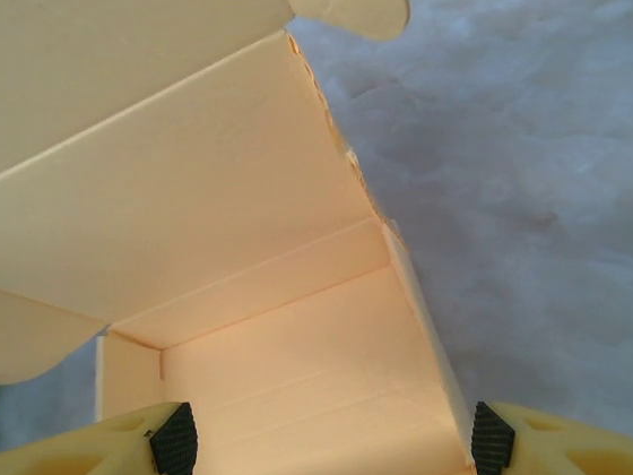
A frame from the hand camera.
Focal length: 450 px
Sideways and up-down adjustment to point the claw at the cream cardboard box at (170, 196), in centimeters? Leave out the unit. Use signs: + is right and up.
[-5.2, 2.8]
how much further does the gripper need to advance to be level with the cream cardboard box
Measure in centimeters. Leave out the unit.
6.7
